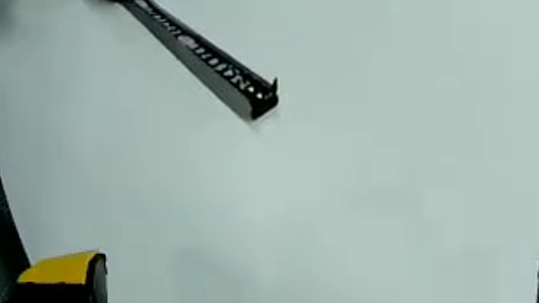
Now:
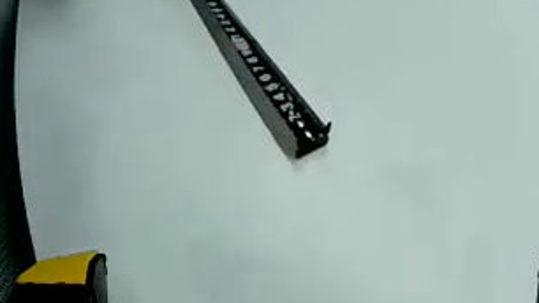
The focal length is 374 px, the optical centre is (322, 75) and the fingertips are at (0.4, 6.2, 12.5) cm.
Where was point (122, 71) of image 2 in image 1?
[85, 84]
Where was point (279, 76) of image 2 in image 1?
[225, 57]
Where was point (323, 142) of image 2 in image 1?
[274, 101]
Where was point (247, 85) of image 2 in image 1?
[199, 72]
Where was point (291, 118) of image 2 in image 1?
[242, 87]
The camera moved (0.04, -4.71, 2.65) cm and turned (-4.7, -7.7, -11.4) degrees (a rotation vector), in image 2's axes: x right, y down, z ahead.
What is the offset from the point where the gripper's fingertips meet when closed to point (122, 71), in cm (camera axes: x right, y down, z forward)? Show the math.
Match in image 1: (85, 84)
Lens distortion: too large to triangulate
Estimated depth ≈ 26.6 cm
Right of the camera ≈ -15.8 cm
Down from the camera ≈ -0.4 cm
From the fingertips = (right, down, depth) - fingertips = (-15.8, -0.4, 26.6) - (0.4, 6.2, 12.5) = (-16.2, -6.6, 14.1) cm
Is that point where the fingertips would close? no
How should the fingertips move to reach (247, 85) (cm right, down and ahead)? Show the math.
Match in image 1: (199, 72)
Lens distortion: small
Without the rotation = (199, 72) rotated by (4.7, 7.7, 11.4) degrees = (258, 23)
Shift in y = 23 - 85 = -62 px
Pixels from centre = 23 - 75 = -52 px
Depth = (focal length × move down - pixels from centre × move ahead) / shift = (374 × (-4.71) - (-52) × 2.65) / (-62) = (-1761.54 - (-137.8)) / (-62) = -1623.74 / (-62) = 26.2 cm
Right of the camera = (x - centre x) × depth / focal length = (247 - 322) × 26.2 / 374 = -5.3 cm
Down from the camera = (y - centre y) × depth / focal length = (85 - 75) × 26.2 / 374 = 0.7 cm
From the fingertips = (right, down, depth) - fingertips = (-5.3, 0.7, 26.2) - (0.4, 6.2, 12.5) = (-5.7, -5.5, 13.7) cm
Is that point where the fingertips would close? no
